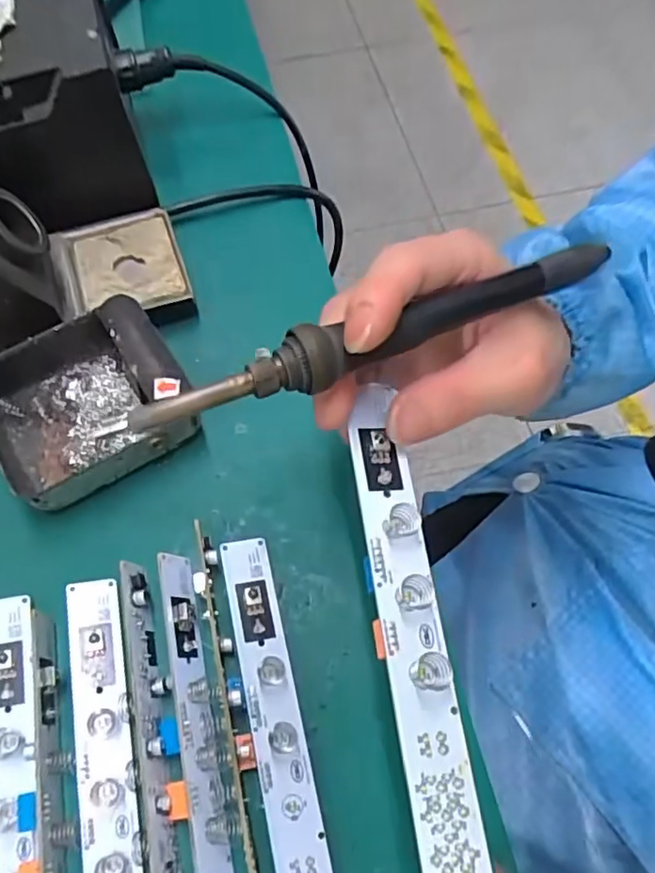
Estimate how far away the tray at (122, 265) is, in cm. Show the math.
Edge pixels: (61, 290), (183, 259)
Actual size ≈ 7.0 cm
Size in pixels = √((183 − 61)² + (290 − 259)²) = 126 px
Focal length ≈ 590 px
Distance from the camera = focal length × actual size ÷ size in pixels = 590 × 7.0 ÷ 126 = 32.8 cm
